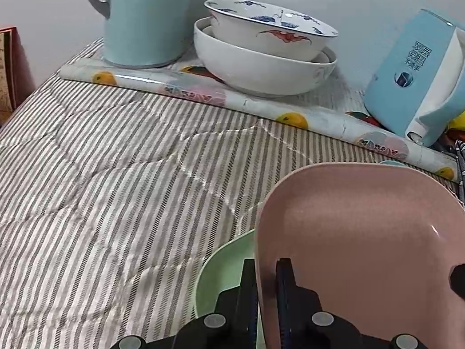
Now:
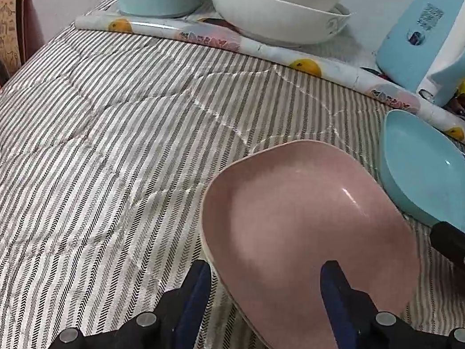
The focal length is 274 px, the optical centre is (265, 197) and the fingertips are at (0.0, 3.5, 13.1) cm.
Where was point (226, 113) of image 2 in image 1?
[213, 180]
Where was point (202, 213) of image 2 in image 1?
[196, 288]
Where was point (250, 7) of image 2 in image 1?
[235, 61]
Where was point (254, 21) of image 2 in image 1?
[239, 75]
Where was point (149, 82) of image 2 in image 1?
[135, 145]
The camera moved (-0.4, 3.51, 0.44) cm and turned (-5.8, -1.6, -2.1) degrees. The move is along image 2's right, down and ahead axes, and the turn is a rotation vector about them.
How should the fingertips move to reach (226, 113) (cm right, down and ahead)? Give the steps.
Same point in image 1: (213, 180)
Lens distortion: too large to triangulate
Depth by eye ≈ 24.5 cm
Right of the camera ≈ -3.6 cm
Down from the camera ≈ -7.8 cm
From the fingertips = (right, down, depth) − fingertips = (-3.6, -7.8, 24.5) − (0.0, 3.5, 13.1) = (-3.6, -11.3, 11.4) cm
If I closed now, would that point be between the fingertips? no
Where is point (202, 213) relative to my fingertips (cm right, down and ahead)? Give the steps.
Same point in image 1: (196, 288)
Lens distortion: too large to triangulate
Depth by eye ≈ 14.9 cm
Right of the camera = (x − centre x) × depth / focal length = (202 − 265) × 14.9 / 274 = -3.4 cm
Down from the camera = (y − centre y) × depth / focal length = (213 − 197) × 14.9 / 274 = 0.9 cm
From the fingertips = (right, down, depth) − fingertips = (-3.4, 0.9, 14.9) − (0.0, 3.5, 13.1) = (-3.4, -2.6, 1.8) cm
If I closed now, would that point be between the fingertips? no
